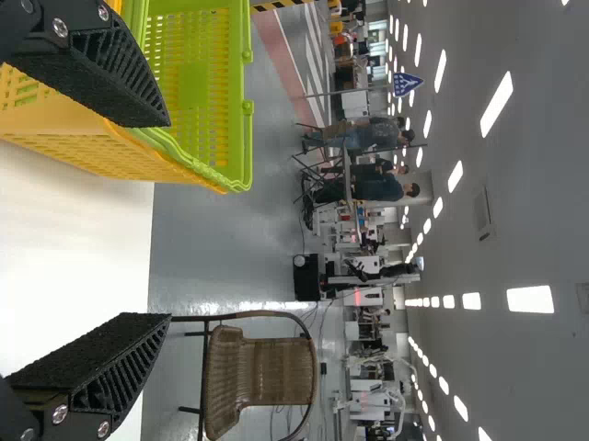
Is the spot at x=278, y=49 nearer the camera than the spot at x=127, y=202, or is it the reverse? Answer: the spot at x=127, y=202
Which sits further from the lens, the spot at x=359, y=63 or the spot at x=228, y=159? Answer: the spot at x=359, y=63
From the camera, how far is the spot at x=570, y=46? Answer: 301 cm
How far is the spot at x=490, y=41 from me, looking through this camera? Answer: 457 cm
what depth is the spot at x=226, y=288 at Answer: 262 cm
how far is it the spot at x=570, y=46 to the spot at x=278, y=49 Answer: 302 cm
